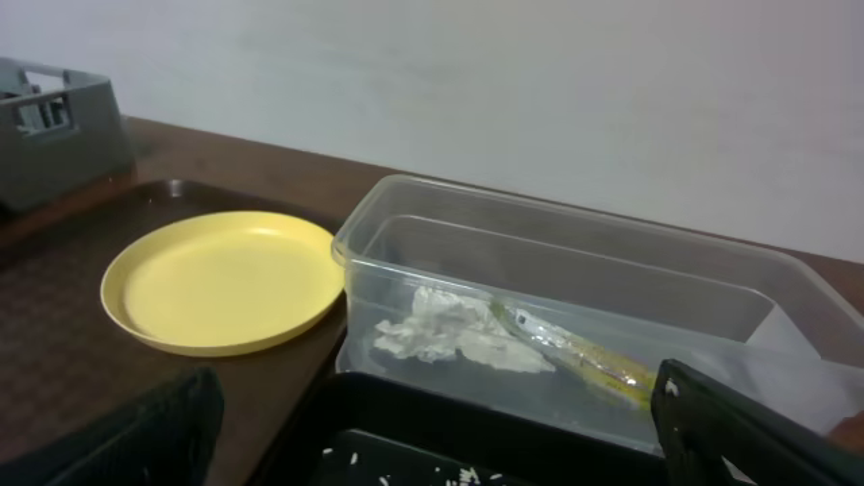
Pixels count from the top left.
Q: Please say if the yellow plate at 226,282 is on the left or right of the tool.
A: left
Q: Before grasping the black tray at 421,436, what lateral and vertical alignment move is needed?
A: left 4mm, down 140mm
Q: How much farther forward along the tool axis is the black tray at 421,436 than the fingertips?
A: ~114mm
Q: Quick check: fingertips to the yellow plate, along the approach axis, how far?
A: ~245mm
